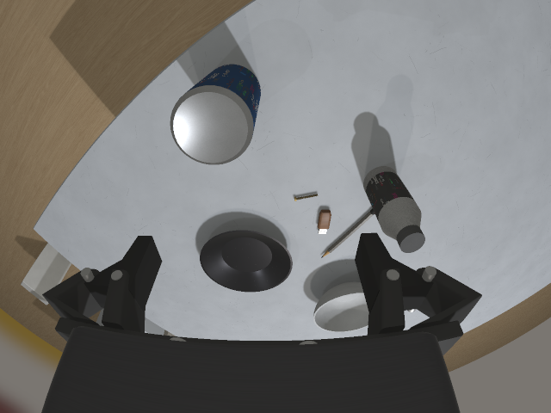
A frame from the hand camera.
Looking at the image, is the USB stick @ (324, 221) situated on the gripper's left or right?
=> right
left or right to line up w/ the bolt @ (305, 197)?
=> right
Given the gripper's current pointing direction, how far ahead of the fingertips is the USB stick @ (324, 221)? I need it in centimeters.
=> 22.9 centimeters
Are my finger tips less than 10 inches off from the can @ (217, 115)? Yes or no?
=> yes
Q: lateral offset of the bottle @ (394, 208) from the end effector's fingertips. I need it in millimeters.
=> right: 140 millimeters
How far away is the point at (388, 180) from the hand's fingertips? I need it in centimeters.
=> 26.5 centimeters
